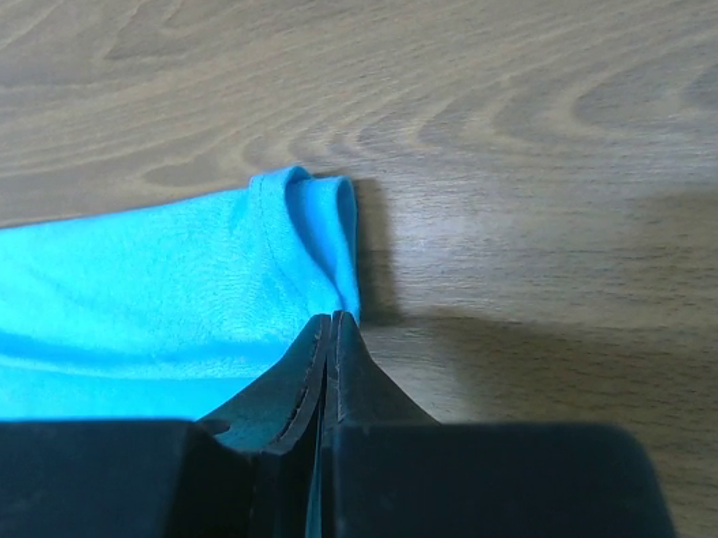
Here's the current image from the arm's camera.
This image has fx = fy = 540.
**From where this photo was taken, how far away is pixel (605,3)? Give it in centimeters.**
The camera is 13.9 cm from pixel (605,3).

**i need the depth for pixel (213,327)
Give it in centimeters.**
Roughly 20.1 cm.

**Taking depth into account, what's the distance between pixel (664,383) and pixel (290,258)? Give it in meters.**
Estimated: 0.111 m.

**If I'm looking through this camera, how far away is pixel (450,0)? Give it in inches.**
Close to 6.3 in.

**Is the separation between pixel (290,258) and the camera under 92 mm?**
Nope.

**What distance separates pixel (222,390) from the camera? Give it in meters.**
Looks like 0.207 m.

